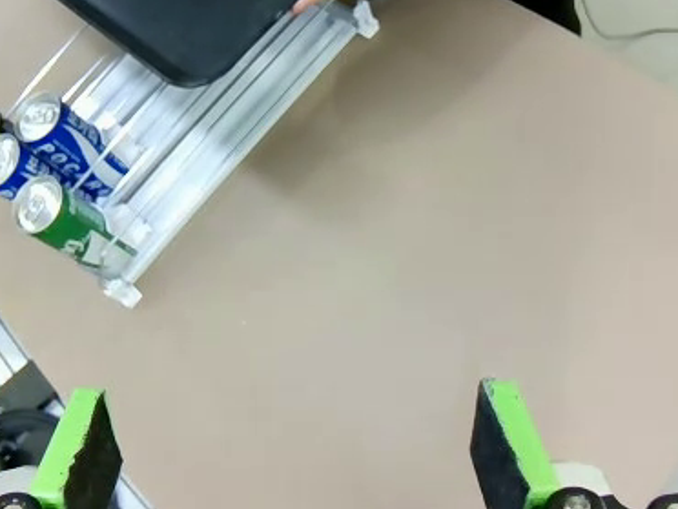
I'm about to grab the green can near (59, 218). How wide is it (millimetres)? Use a full sentence.
The real-world width of the green can near (59, 218) is close to 48 millimeters.
100 millimeters of clearance, enough for the Pepsi can near (71, 145)? True or false?
true
What's the distance between the Pepsi can near (71, 145) and the green can near (59, 218) (millimetres)? Use a full sentence.
Taking depth into account, the Pepsi can near (71, 145) and the green can near (59, 218) are 93 millimeters apart.
